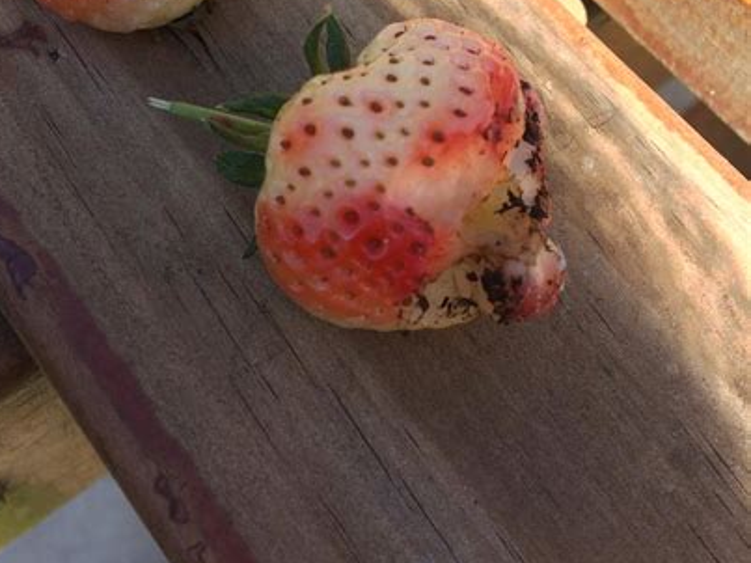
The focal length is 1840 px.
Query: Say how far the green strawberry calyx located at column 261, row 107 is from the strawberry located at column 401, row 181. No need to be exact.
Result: 3 cm.
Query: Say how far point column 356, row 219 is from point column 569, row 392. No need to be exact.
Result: 5 cm.
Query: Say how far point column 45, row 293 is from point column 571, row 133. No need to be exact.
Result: 9 cm.
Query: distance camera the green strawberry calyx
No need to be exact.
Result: 27 cm.
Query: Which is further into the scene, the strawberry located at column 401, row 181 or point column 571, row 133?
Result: Point column 571, row 133.
